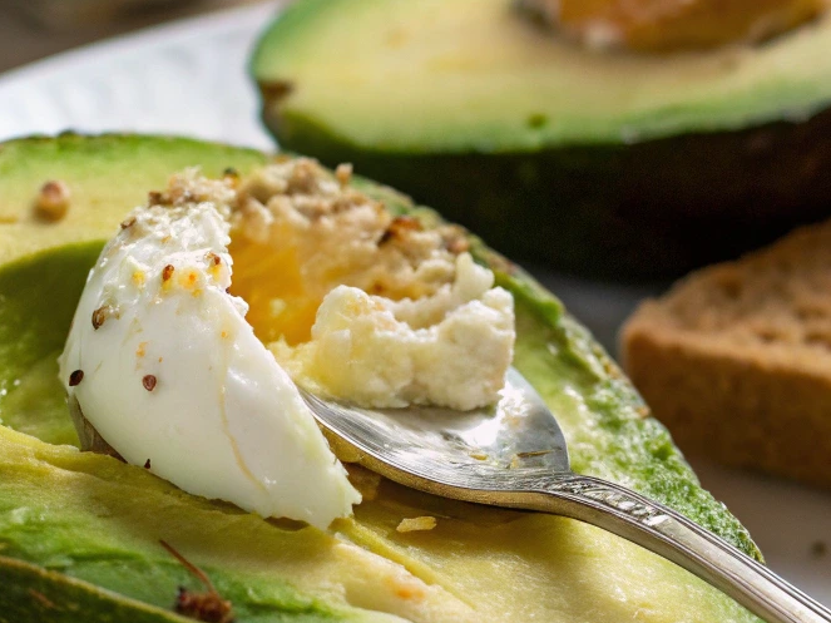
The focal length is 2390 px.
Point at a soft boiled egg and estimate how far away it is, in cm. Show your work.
Position in the image: (272, 320)
Opposite edges: (60, 370), (508, 293)
Span in pixels = √((508 - 60)² + (370 - 293)²) = 455 px
Physical span ≈ 4.9 cm
Depth = focal length · physical span / span in pixels = 2390 · 4.9 / 455 = 25.7 cm
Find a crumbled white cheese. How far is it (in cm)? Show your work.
Position in the image: (411, 345)
Opposite edges: (280, 360), (514, 332)
Span in pixels = √((514 - 280)² + (360 - 332)²) = 236 px
Physical span ≈ 2.6 cm
Depth = focal length · physical span / span in pixels = 2390 · 2.6 / 236 = 26.3 cm
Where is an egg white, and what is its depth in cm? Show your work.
Position in the image: (194, 374)
Opposite edges: (107, 243), (317, 525)
Span in pixels = √((317 - 107)² + (525 - 243)²) = 352 px
Physical span ≈ 3.7 cm
Depth = focal length · physical span / span in pixels = 2390 · 3.7 / 352 = 25.1 cm
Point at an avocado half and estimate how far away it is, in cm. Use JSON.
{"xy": [631, 115], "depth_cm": 33.2}
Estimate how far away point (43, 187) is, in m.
0.283
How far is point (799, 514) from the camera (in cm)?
31.0
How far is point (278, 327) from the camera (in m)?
0.271
